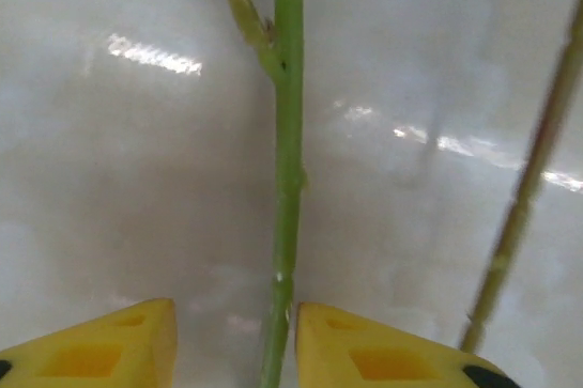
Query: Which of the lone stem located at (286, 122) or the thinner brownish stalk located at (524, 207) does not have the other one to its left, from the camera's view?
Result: the lone stem
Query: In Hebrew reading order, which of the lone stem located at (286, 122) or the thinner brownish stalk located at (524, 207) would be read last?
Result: the lone stem
